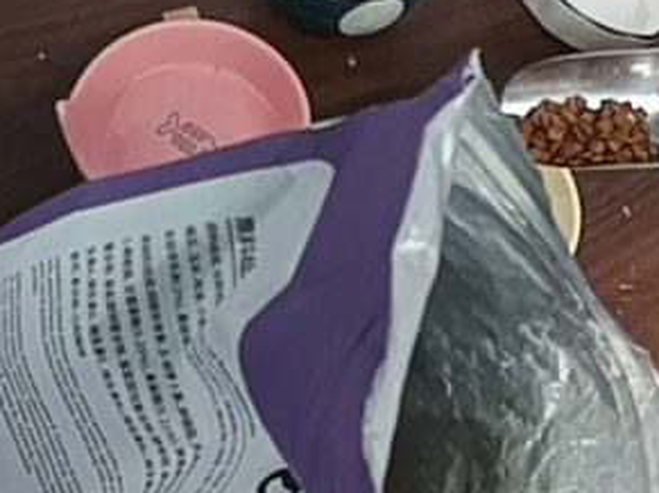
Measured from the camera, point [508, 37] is 20.5 in away.
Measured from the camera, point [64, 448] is 7.5 in away.
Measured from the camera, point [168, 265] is 7.4 in away.
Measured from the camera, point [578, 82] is 14.3 in away.
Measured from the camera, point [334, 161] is 6.8 in away.
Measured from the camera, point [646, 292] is 18.0 in away.
